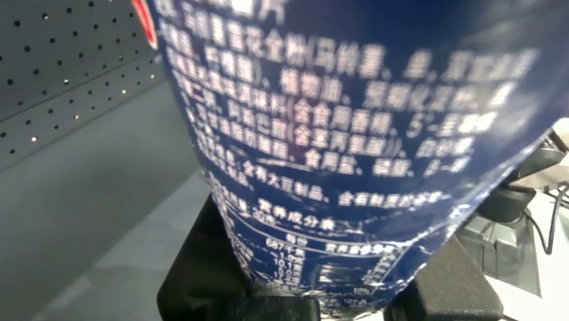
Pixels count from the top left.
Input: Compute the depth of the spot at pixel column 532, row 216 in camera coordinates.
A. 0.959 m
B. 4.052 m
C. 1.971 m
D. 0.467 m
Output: D
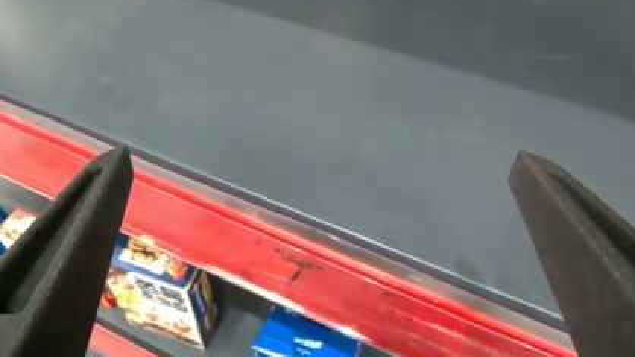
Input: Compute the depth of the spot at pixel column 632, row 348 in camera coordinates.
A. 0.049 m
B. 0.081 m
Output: B
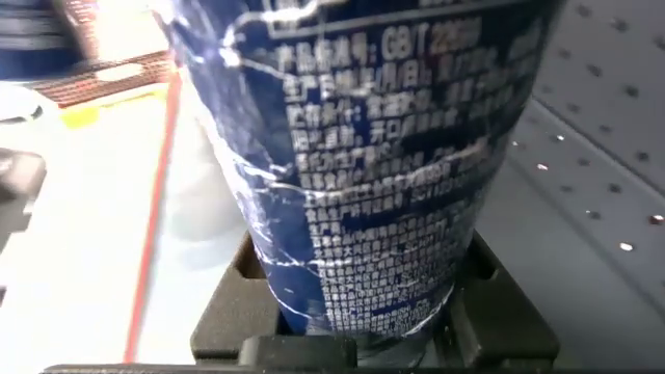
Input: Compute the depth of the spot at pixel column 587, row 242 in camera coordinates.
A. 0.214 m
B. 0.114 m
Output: A
